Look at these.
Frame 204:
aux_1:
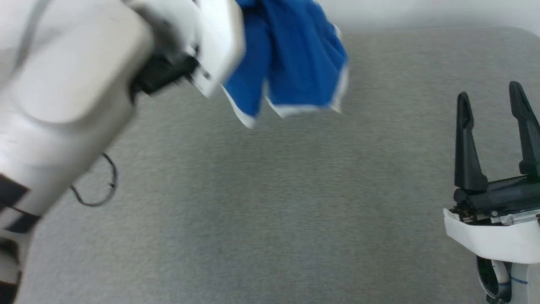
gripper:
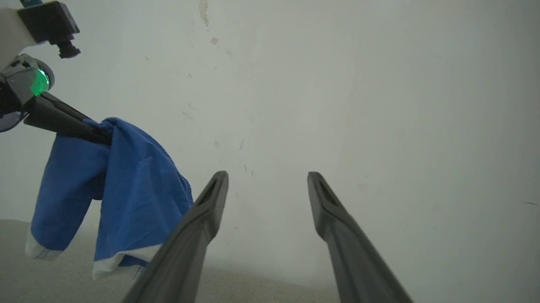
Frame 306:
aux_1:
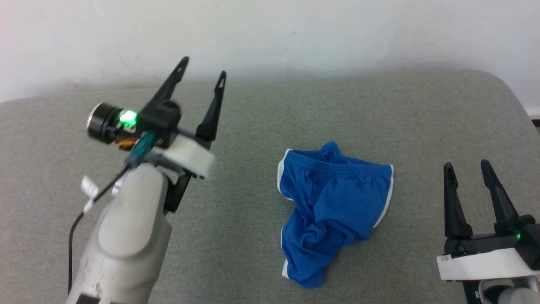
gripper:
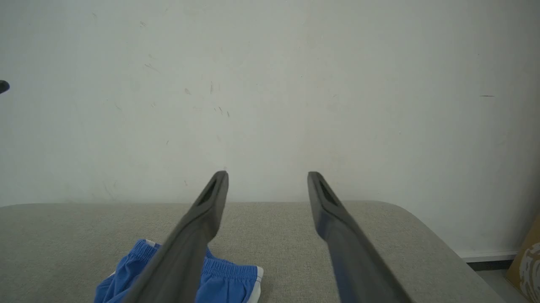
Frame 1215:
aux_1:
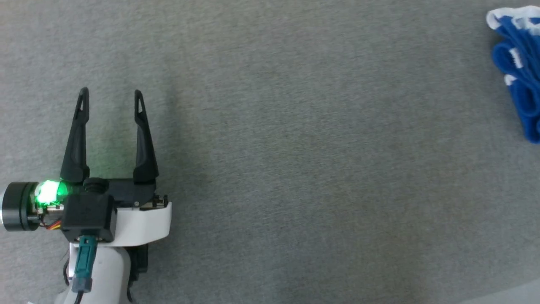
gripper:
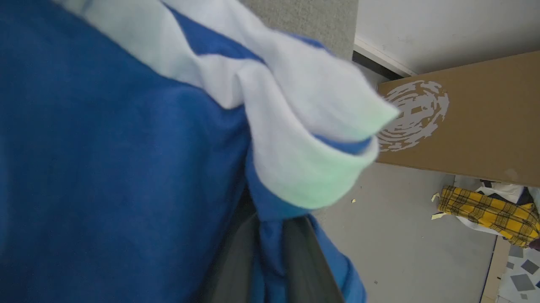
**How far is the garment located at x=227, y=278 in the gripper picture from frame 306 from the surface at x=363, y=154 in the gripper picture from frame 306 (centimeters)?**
Roughly 45.3 centimetres in a straight line.

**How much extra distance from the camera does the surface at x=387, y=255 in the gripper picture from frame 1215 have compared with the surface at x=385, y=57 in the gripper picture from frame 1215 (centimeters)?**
The surface at x=387, y=255 in the gripper picture from frame 1215 sits 9.1 centimetres further back.

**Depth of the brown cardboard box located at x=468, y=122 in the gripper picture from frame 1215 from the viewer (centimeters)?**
That's 39.5 centimetres.

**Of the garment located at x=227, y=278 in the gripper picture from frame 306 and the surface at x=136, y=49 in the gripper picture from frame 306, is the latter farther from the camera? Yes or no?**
Yes

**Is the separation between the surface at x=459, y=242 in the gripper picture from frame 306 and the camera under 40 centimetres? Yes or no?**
No

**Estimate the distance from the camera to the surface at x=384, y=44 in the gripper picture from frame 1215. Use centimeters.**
It's roughly 50.1 centimetres from the lens.

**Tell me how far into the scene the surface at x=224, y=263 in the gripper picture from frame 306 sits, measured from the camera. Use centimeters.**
24.8 centimetres or so.

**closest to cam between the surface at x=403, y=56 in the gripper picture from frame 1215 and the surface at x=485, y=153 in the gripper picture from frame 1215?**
The surface at x=485, y=153 in the gripper picture from frame 1215 is closest.

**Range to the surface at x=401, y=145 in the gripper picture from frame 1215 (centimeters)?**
It's roughly 51.4 centimetres from the lens.

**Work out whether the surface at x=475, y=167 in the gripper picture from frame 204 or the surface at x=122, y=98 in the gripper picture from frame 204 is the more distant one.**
The surface at x=122, y=98 in the gripper picture from frame 204, by depth.

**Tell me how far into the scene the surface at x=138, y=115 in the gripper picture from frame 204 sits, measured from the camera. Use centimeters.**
Somewhere near 52.2 centimetres.

